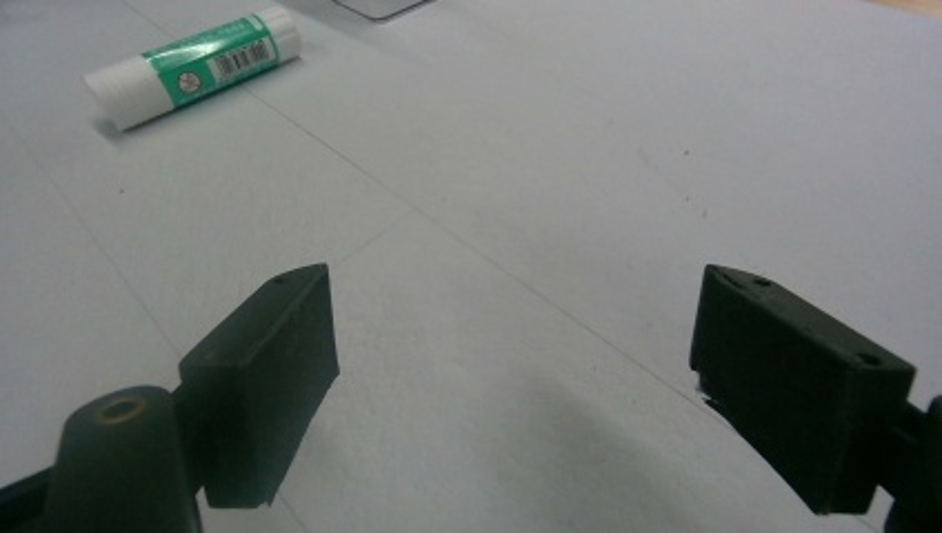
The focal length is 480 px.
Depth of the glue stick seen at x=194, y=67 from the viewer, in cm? ~21.9 cm
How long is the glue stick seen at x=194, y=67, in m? ~0.095 m
